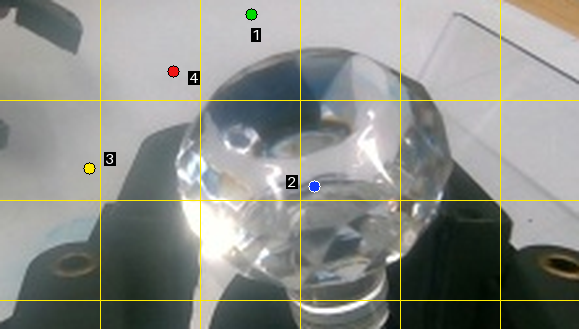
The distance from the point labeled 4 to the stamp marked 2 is thirteen inches.
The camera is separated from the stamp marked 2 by three inches.
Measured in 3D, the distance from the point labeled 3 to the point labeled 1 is eight inches.
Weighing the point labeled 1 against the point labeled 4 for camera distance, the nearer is the point labeled 4.
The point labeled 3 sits twelve inches from the camera.
